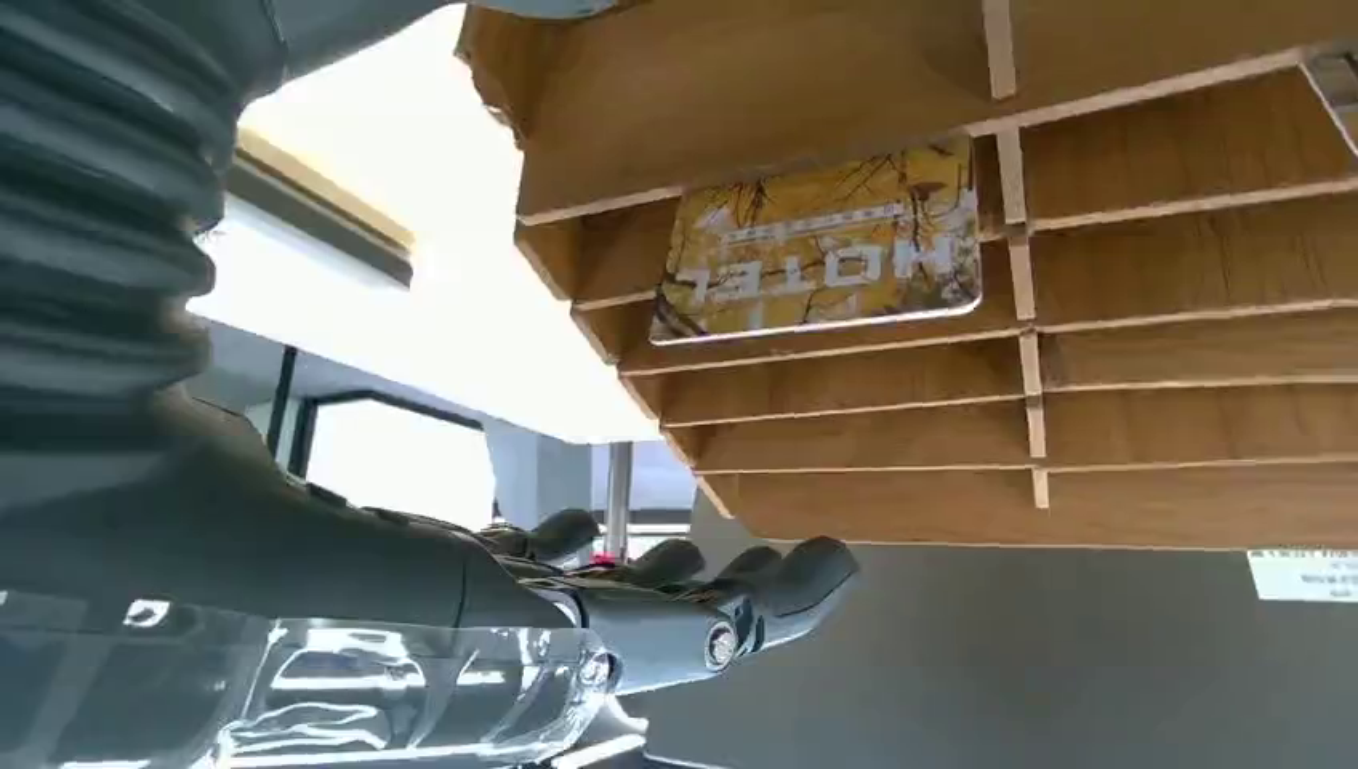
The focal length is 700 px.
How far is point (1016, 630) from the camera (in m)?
0.301
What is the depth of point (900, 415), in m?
0.196
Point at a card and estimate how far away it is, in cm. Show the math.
Location: (827, 241)
Opposite edges: (666, 257), (977, 223)
Size in pixels = sqrt((977 - 666)**2 + (257 - 223)**2) = 313 px
Actual size ~ 5.2 cm
Depth = focal length * actual size / size in pixels = 700 * 5.2 / 313 = 11.6 cm
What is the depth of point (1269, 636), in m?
0.268
